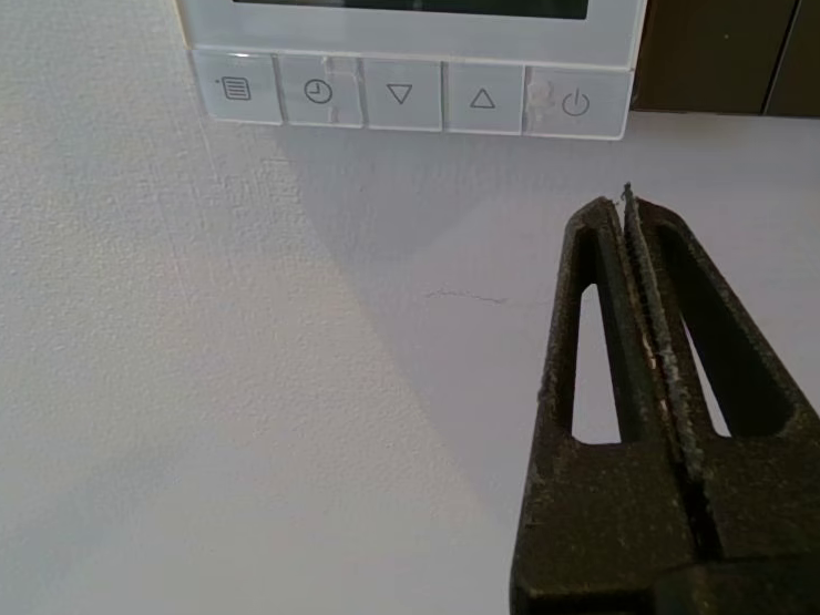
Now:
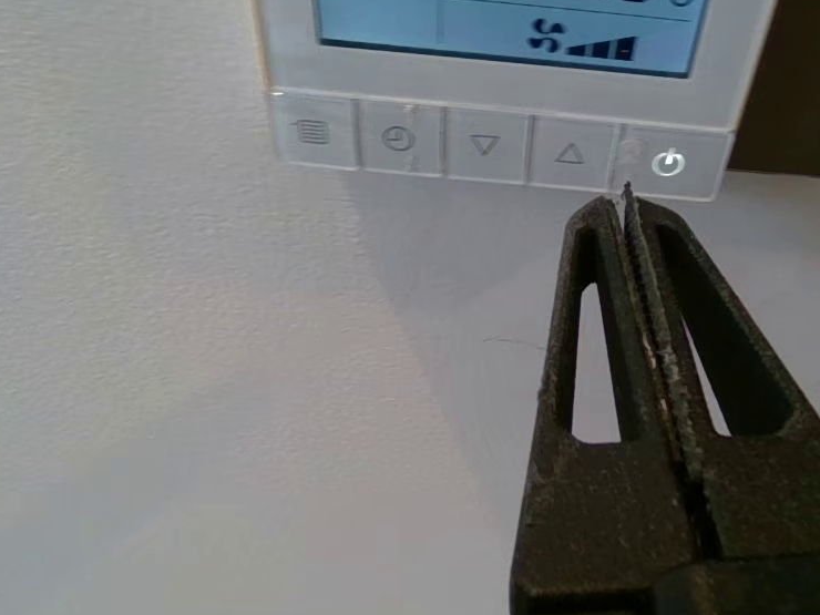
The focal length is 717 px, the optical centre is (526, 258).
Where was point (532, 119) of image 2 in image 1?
[442, 66]
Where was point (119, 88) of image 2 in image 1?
[52, 57]
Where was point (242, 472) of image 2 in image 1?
[207, 438]
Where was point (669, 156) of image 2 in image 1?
[575, 97]
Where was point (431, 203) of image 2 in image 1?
[363, 158]
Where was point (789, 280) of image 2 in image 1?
[712, 219]
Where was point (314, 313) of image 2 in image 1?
[262, 274]
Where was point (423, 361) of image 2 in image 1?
[372, 317]
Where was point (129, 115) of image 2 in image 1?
[64, 84]
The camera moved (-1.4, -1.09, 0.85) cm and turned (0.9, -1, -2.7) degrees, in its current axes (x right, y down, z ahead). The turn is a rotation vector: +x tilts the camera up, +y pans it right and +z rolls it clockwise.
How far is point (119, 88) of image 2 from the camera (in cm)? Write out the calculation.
In image 1: (52, 57)
Lens distortion: too large to triangulate
Depth ≈ 15.6 cm
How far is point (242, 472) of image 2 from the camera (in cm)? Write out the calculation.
In image 1: (207, 438)
Lens distortion: small
Corrected for the turn = (207, 438) rotated by (-0.9, 1, 2.7) degrees = (212, 434)
Disparity in y = 434 − 472 = -38 px
Pixels from centre = 434 − 258 = 176 px
Depth = (focal length × move down − pixels from centre × move ahead) ÷ disparity = (717 × (-1.09) − 176 × 0.85) ÷ (-38) = (-781.53 − 149.6) ÷ (-38) = -931.13 ÷ (-38) = 24.5 cm
